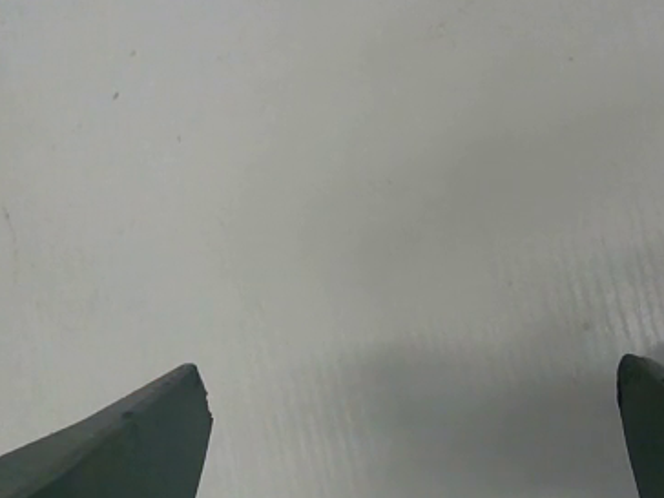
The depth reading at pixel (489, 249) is 19.8 centimetres.
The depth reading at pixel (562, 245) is 18.7 centimetres.
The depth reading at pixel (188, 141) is 25.8 centimetres.
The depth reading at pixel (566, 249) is 18.6 centimetres.
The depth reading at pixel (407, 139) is 21.4 centimetres.
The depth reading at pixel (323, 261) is 22.6 centimetres.
